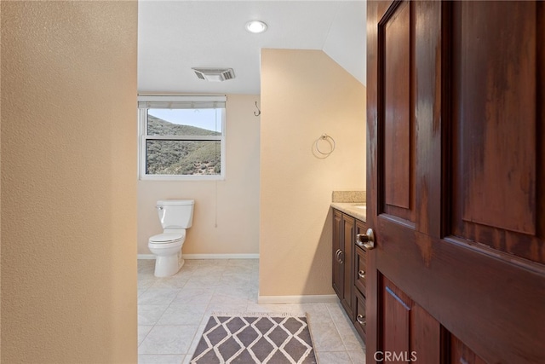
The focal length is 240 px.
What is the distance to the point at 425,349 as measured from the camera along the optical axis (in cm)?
57

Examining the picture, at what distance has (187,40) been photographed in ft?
6.81

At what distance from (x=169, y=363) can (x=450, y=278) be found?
1661mm

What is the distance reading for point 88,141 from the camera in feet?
2.32

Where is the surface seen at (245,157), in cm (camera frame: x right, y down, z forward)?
(-38, -35, 341)

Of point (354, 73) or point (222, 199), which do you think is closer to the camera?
point (354, 73)

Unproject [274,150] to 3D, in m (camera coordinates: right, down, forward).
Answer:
(0.02, -0.29, 2.21)

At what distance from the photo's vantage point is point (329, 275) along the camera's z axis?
2.25m

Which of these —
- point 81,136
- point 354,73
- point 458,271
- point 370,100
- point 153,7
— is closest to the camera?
point 458,271

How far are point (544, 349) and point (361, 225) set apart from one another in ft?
3.94

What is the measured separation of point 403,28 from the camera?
67 centimetres

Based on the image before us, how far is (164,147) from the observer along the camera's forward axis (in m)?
3.42

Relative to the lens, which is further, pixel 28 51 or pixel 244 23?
pixel 244 23

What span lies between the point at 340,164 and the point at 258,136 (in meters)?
1.49

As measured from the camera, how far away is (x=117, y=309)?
860 mm

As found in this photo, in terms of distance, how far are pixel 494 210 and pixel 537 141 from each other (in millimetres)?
123

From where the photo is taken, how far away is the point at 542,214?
0.34 meters

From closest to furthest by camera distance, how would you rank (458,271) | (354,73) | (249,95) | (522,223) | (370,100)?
(522,223), (458,271), (370,100), (354,73), (249,95)

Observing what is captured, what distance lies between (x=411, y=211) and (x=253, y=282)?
2325 millimetres

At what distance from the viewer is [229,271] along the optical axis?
296cm

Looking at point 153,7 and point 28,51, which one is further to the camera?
point 153,7

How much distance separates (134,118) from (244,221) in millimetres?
2592

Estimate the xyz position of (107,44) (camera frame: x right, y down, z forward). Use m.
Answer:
(-0.54, -0.45, 0.79)
